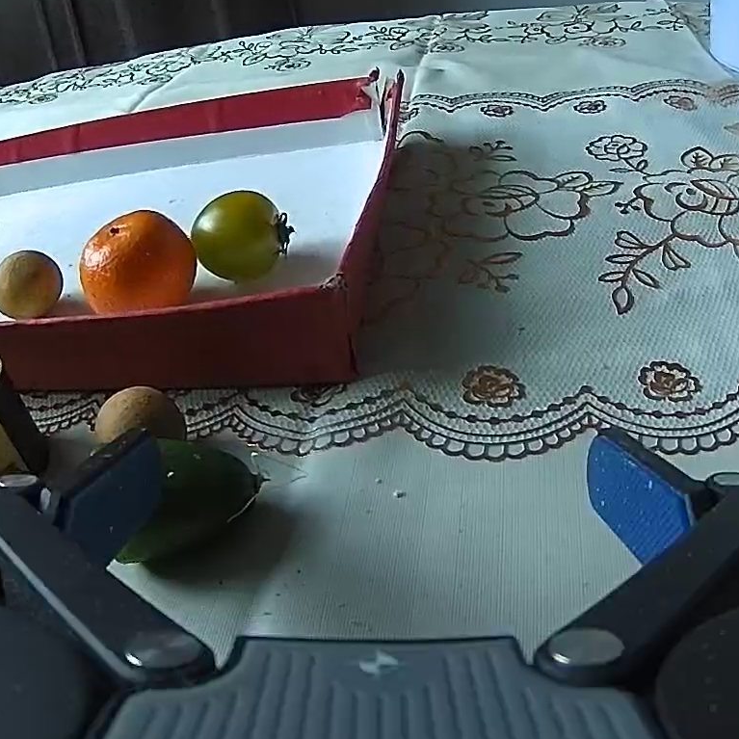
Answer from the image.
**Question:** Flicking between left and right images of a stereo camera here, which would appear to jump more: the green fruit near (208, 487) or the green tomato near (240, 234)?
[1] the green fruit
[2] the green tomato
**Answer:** [1] the green fruit

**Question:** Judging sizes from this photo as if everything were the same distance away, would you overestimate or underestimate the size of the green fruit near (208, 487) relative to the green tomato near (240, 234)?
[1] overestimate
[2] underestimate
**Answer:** [1] overestimate

